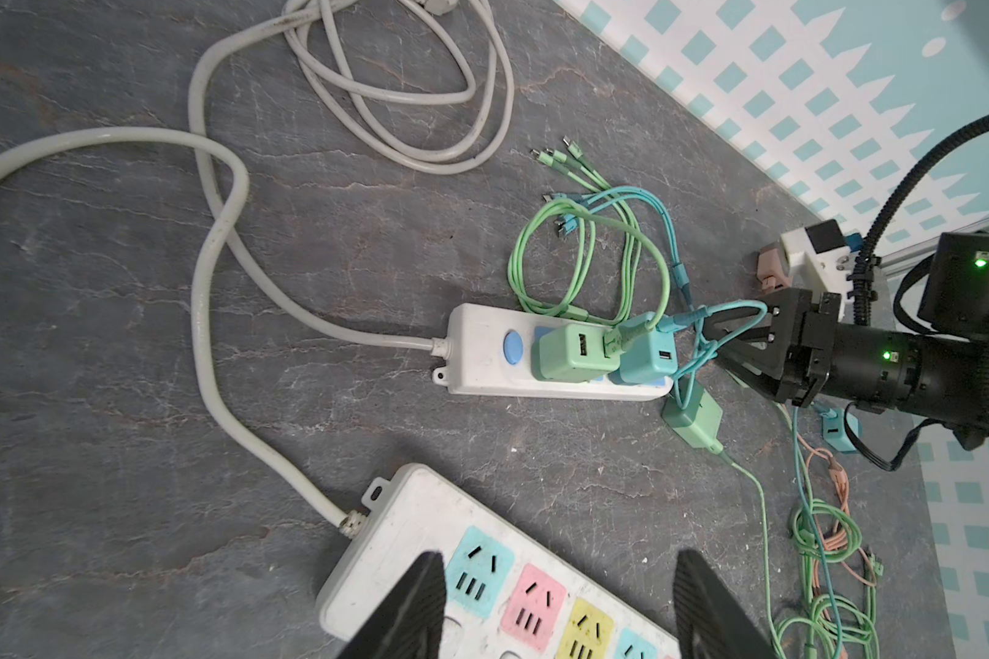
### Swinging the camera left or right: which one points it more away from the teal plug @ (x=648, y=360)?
Left.

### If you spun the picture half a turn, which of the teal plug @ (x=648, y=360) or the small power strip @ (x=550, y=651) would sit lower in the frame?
The teal plug.

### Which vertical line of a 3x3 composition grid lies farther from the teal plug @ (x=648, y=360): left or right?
Left.

